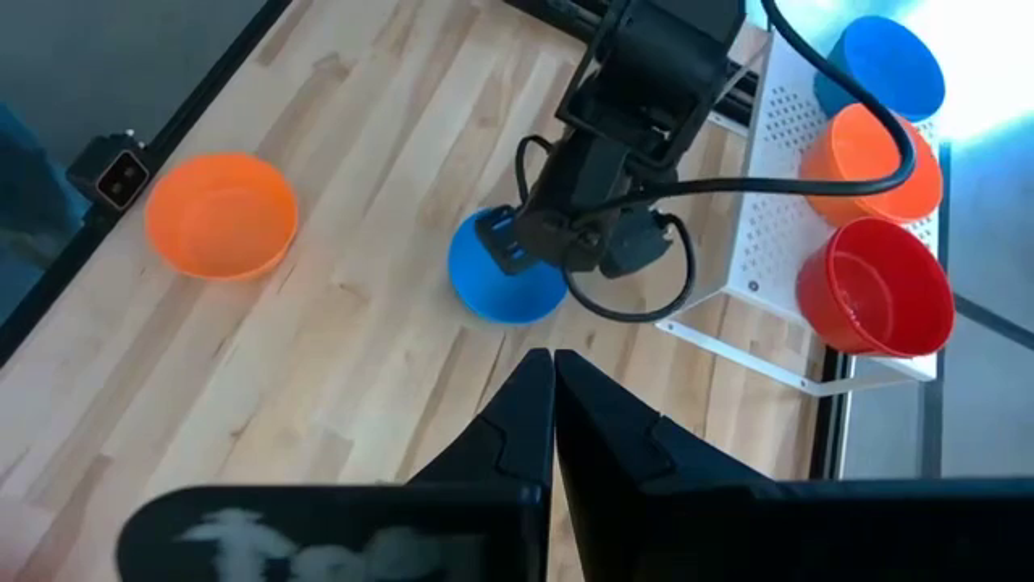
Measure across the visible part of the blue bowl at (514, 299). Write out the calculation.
Real span: about 11.3 cm
Edges: (451, 243), (547, 315)
Apparent span = sqrt((547 - 451)^2 + (315 - 243)^2) = 120 px
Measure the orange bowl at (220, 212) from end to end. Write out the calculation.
Real span: about 11.0 cm
Edges: (221, 154), (221, 278)
Apparent span = 278 - 154 = 124 px
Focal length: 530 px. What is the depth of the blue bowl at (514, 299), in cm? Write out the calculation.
Distance from the camera = focal length * real span / apparent span = 530 * 11.3 / 120 = 49.9 cm
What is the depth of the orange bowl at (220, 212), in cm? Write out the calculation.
Distance from the camera = focal length * real span / apparent span = 530 * 11.0 / 124 = 47.0 cm
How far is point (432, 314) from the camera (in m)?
0.511
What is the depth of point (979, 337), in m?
1.857
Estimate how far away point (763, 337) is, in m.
0.599
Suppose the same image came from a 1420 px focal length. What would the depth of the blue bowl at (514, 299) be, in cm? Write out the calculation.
Distance from the camera = focal length * real span / apparent span = 1420 * 11.3 / 120 = 133.7 cm
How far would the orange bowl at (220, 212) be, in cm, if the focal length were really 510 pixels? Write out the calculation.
Distance from the camera = focal length * real span / apparent span = 510 * 11.0 / 124 = 45.2 cm
